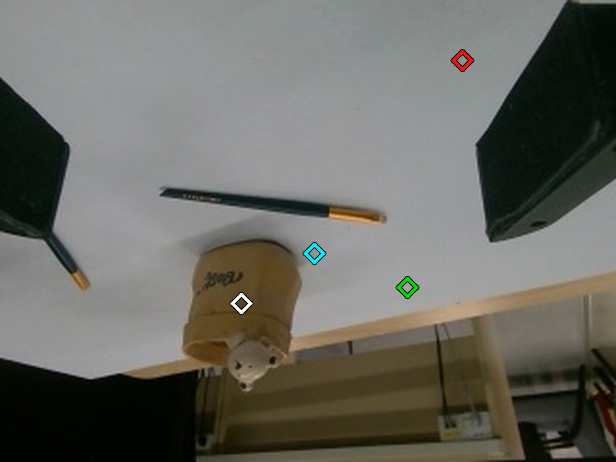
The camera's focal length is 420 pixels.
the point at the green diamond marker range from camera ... 39 cm
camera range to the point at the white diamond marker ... 29 cm
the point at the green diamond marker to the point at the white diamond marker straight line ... 17 cm
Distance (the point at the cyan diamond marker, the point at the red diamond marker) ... 19 cm
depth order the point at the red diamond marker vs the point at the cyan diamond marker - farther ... the point at the cyan diamond marker
